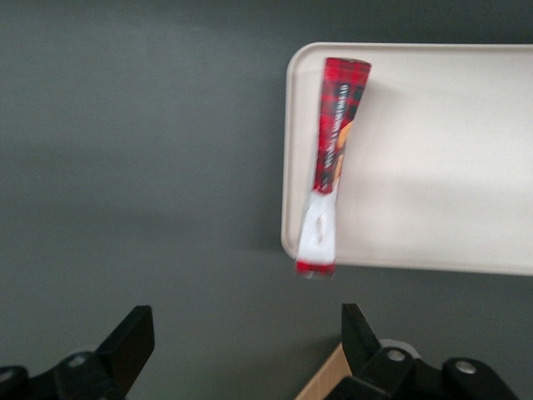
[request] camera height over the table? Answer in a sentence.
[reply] It's 39.7 cm up.
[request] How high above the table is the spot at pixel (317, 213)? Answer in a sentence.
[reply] It's 10.2 cm up.
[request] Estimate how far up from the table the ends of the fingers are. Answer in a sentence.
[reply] The drop is 25.5 cm.
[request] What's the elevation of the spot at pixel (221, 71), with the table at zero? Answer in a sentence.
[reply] It's 0.0 cm up.
